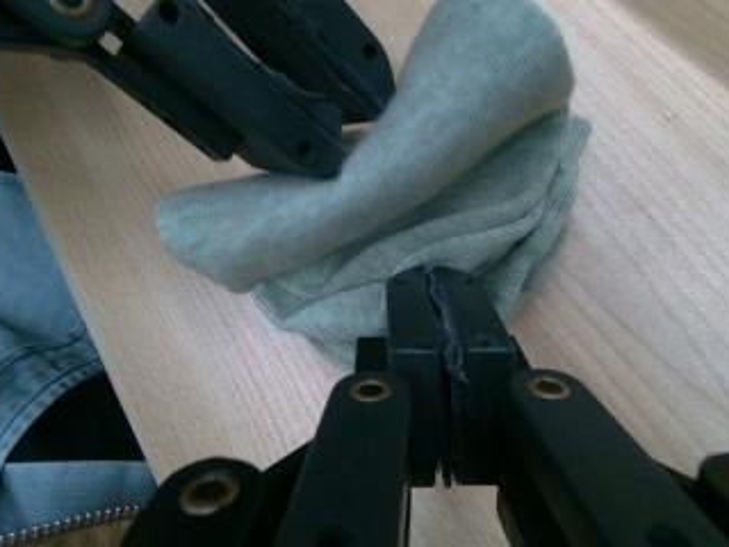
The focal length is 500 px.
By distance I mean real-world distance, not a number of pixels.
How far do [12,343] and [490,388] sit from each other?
0.232 m

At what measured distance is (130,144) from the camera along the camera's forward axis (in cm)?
16.2

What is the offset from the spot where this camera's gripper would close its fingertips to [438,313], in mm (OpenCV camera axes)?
(-2, 0, -32)

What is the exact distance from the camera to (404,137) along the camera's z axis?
0.080 meters

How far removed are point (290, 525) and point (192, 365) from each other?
98mm

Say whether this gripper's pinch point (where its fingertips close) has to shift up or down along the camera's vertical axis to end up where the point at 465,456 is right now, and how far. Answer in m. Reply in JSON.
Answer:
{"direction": "down", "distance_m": 0.019}

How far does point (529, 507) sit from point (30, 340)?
24.1cm

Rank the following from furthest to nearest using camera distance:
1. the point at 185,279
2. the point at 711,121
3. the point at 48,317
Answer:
the point at 48,317, the point at 185,279, the point at 711,121

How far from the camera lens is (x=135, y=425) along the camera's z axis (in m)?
0.134

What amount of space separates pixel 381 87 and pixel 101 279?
108mm

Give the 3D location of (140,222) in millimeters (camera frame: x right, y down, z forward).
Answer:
(-68, -15, 152)

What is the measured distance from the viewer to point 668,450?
0.332 feet

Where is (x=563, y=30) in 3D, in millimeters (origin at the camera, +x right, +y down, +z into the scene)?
(55, -67, 134)

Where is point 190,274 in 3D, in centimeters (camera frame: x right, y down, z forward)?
(-4.9, 0.0, 14.3)

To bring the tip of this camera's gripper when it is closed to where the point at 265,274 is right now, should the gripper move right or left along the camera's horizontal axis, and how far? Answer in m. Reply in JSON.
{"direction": "left", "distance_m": 0.033}

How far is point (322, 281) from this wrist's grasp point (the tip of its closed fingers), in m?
0.026

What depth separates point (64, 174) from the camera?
165 millimetres

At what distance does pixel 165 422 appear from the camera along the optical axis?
13.2 cm

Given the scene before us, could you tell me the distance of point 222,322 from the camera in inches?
5.35

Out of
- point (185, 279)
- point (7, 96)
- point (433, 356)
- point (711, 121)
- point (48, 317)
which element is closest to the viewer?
point (433, 356)

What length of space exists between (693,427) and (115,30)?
12.7 cm

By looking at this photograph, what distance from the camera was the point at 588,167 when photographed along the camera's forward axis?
122 millimetres

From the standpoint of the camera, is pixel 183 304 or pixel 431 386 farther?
pixel 183 304

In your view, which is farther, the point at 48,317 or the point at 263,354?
the point at 48,317

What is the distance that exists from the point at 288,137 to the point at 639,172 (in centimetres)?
8.8

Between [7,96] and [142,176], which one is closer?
[142,176]

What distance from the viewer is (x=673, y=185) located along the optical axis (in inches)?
4.54
